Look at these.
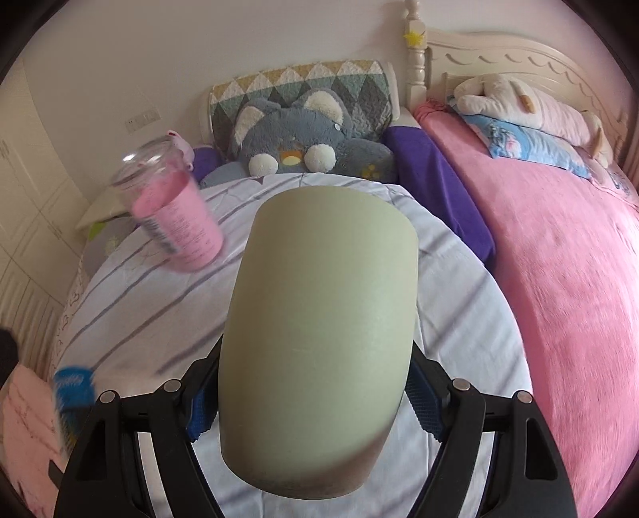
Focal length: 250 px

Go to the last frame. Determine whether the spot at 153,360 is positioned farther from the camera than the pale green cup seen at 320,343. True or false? true
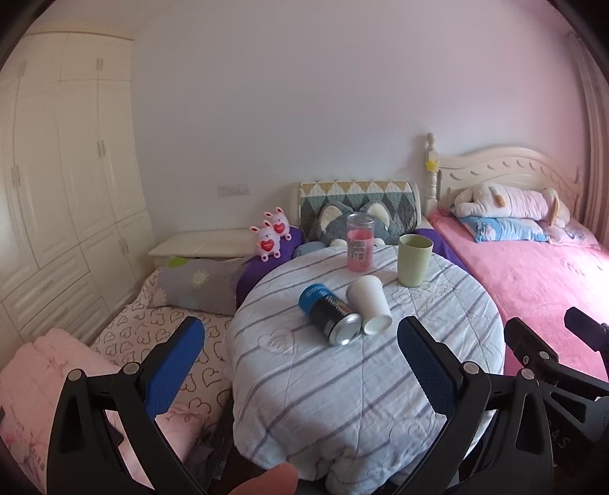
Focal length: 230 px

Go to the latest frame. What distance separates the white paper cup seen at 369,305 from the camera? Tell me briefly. Depth: 38.7 centimeters.
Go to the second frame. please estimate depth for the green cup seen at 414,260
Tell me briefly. The green cup seen at 414,260 sits about 46.1 centimeters away.
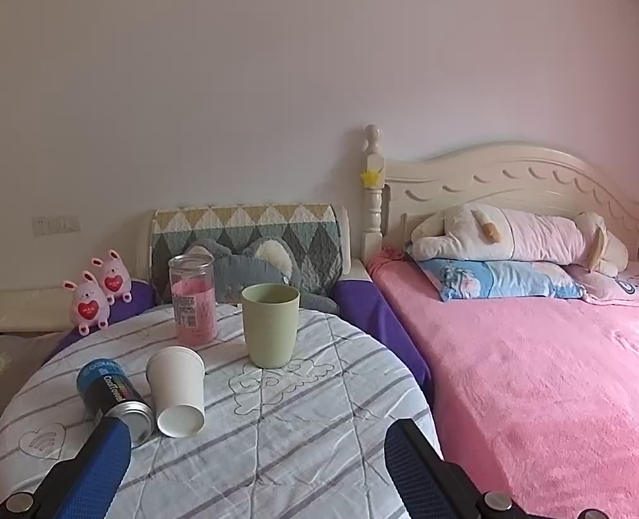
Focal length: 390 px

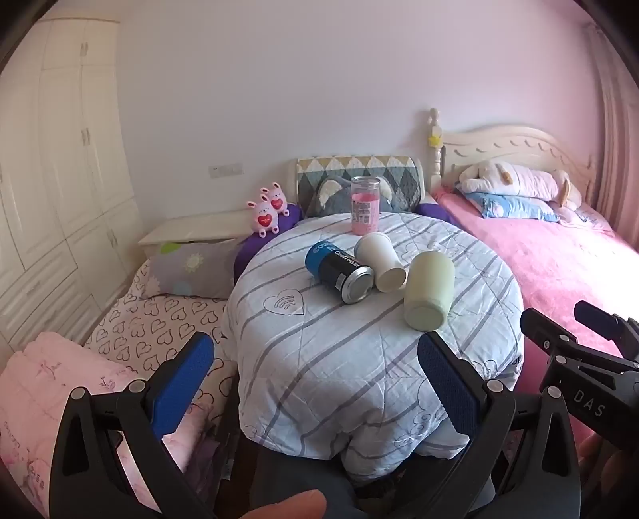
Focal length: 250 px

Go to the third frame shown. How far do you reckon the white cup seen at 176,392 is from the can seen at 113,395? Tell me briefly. It comes to 7.0 centimeters.
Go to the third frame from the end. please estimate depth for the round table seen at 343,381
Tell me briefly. That's 30.4 centimeters.
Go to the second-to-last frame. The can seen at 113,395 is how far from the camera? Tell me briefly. That's 34.9 centimeters.
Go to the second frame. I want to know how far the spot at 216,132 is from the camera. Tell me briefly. Around 144.6 centimeters.
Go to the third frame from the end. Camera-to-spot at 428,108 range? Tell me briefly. 109.7 centimeters or so.
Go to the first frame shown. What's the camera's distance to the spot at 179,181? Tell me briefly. Approximately 17.9 centimeters.
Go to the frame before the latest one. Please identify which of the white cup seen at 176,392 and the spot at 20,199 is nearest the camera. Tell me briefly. the white cup seen at 176,392
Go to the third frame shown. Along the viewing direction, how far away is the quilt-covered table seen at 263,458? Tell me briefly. 35.8 centimeters or so.
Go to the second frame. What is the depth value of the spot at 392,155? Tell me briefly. Estimated at 129.2 centimeters.
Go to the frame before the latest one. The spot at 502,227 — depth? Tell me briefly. About 135.6 centimeters.
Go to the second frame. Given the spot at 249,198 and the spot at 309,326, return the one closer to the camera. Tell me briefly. The closer one is the spot at 309,326.
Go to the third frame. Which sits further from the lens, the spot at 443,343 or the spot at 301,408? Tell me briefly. Probably the spot at 443,343.
